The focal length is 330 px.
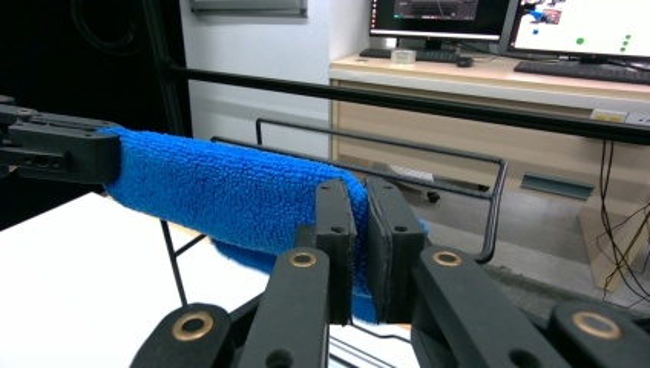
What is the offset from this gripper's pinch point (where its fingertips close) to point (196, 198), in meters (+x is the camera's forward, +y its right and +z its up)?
(0.044, -0.069, 0.000)

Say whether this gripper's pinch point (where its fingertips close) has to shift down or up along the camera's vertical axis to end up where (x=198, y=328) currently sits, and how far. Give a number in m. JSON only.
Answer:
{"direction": "down", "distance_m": 0.018}

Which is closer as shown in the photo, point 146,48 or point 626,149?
point 626,149

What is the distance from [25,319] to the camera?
414 millimetres

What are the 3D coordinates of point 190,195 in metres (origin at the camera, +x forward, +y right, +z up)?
(0.157, -0.063, -0.006)

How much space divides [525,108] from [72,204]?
4.278 feet

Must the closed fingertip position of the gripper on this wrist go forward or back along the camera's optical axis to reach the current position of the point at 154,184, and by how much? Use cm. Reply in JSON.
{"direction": "forward", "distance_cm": 5.0}

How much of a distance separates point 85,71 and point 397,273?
168.5cm

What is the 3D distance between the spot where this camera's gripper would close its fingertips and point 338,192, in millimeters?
15

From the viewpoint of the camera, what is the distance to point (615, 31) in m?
1.19

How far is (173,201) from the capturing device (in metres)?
0.16

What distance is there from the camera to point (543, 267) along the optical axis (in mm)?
1383

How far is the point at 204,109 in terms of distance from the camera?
1.88m

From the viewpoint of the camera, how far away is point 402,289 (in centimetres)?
7.6

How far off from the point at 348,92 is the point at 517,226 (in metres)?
1.15

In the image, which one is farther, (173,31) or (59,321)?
(173,31)

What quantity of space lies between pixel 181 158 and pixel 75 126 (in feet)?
0.18

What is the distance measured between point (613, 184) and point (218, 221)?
1.39 meters

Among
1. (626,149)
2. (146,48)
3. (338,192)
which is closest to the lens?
(338,192)

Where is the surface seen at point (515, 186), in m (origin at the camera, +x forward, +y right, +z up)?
(1.284, 0.742, -0.010)

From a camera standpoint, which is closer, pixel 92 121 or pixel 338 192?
pixel 338 192

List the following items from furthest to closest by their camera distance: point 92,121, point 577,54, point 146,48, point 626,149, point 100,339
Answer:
point 146,48
point 577,54
point 626,149
point 100,339
point 92,121

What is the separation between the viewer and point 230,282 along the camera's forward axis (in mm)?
471

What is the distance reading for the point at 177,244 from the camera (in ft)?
1.79

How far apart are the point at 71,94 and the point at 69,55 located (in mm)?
147

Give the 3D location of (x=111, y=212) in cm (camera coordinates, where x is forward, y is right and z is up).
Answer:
(62.9, -40.5, -5.5)

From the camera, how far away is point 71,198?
61.51 inches
